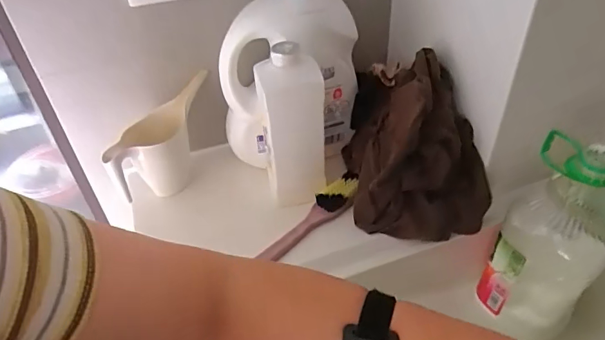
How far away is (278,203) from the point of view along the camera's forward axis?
2.158 feet

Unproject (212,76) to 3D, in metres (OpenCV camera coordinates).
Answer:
(-0.148, -0.154, 0.749)

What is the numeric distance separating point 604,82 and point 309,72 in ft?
1.19

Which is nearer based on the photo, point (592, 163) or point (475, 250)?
point (592, 163)

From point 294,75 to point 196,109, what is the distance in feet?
1.27

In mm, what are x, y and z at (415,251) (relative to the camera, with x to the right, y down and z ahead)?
(153, 110, 605)

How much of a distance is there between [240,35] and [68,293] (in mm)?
427

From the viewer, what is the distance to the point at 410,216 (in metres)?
0.60

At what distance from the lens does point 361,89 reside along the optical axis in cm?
65.4

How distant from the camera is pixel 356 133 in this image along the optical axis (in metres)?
0.68

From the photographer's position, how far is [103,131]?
668 mm

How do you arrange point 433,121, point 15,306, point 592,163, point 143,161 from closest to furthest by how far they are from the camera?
point 15,306
point 592,163
point 433,121
point 143,161

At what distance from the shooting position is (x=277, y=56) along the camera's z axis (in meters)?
0.53

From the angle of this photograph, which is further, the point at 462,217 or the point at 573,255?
the point at 462,217

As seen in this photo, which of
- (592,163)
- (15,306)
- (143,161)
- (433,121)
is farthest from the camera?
(143,161)

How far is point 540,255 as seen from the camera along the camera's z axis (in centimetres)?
53.2

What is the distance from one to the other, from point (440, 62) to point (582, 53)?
0.542 feet

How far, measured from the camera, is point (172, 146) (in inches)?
24.60

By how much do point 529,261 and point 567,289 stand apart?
0.160ft

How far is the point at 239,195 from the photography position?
0.68 metres

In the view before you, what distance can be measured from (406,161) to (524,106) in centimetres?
16.3

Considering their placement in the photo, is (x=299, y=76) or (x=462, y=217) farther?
(x=462, y=217)

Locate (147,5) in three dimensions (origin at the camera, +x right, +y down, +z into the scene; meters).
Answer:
(-0.200, -0.212, 0.587)
